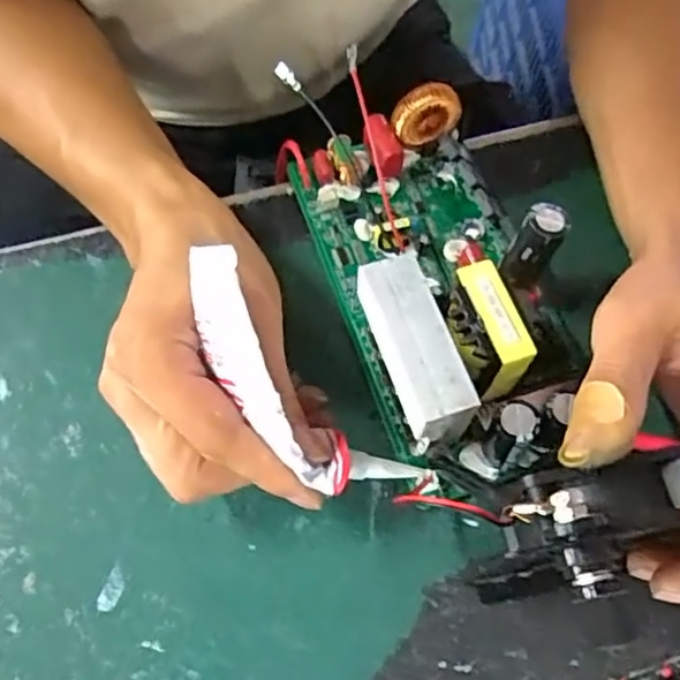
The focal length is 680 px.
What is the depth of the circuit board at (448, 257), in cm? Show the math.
Edges: (362, 99), (523, 471)
Physical span: about 19.0 cm
Span in pixels = sqrt((523 - 362)^2 + (471 - 99)^2) = 405 px
Distance from the camera = focal length * physical span / span in pixels = 680 * 19.0 / 405 = 31.9 cm
